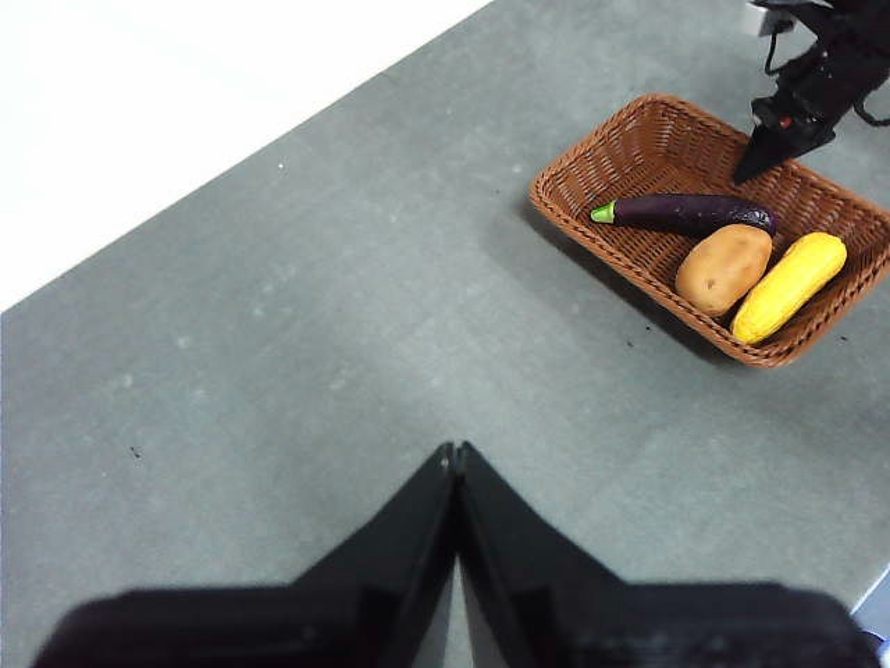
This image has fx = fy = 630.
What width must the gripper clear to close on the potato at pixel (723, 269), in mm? About 59 millimetres
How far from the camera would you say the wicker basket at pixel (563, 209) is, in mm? About 651 millimetres
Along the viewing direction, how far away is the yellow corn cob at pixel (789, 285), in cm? About 52.3 centimetres
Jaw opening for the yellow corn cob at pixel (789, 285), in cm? About 3.8 centimetres
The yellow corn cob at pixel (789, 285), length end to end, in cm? About 12.7 centimetres
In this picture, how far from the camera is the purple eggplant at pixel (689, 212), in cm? About 59.3 centimetres
